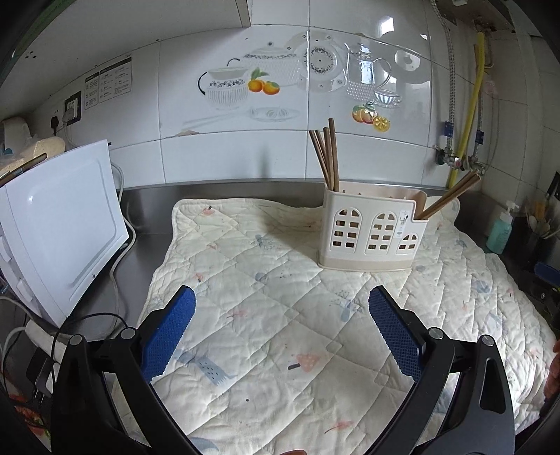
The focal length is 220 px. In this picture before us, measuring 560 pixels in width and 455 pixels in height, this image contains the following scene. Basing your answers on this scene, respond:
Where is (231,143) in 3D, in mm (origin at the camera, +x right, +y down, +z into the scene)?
(-109, -178, 432)

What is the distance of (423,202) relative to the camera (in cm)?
34.0

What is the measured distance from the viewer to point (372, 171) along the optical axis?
18.98 inches

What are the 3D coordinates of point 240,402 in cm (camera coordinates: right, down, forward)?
(-4.3, 18.5, 16.8)

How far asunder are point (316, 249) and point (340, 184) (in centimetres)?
13.9

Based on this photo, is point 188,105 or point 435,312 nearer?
point 435,312

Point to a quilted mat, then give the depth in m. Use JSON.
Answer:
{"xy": [280, 333], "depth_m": 0.256}

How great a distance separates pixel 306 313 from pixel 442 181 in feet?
1.82

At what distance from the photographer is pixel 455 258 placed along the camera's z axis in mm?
386

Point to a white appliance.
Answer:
(60, 224)

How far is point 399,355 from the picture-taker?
6.9 centimetres

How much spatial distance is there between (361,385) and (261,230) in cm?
36.4

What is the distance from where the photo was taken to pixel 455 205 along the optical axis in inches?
19.60

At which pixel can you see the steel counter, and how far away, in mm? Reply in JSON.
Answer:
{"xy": [147, 210], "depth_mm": 466}

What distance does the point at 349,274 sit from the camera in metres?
0.36

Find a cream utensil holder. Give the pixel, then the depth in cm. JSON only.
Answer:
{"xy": [371, 231], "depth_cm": 33.1}

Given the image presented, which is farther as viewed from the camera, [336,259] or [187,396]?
[336,259]

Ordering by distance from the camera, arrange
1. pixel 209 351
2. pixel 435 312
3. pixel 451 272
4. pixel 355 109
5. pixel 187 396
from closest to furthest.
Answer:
1. pixel 187 396
2. pixel 209 351
3. pixel 435 312
4. pixel 451 272
5. pixel 355 109

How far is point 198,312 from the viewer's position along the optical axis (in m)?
0.28

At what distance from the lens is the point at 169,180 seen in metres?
0.46

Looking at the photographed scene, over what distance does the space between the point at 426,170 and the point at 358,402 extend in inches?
22.36
